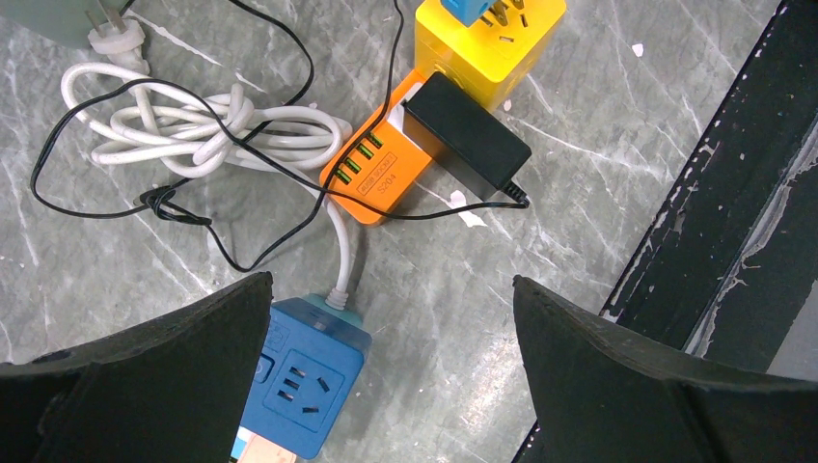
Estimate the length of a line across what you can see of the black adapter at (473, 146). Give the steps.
True size ≈ 7.0 cm
Opposite edges: (413, 96), (511, 178)
Size in the image = √((511 - 413)² + (178 - 96)²) = 128 px
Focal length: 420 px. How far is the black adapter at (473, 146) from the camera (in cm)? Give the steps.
Distance from the camera = focal length · true size / size in the image = 420 · 7.0 / 128 = 23.0 cm
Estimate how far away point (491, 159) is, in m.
0.227
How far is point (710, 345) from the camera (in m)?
0.291
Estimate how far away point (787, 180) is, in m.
0.297
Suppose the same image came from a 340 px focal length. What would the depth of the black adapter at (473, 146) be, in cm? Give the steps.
Distance from the camera = focal length · true size / size in the image = 340 · 7.0 / 128 = 18.6 cm
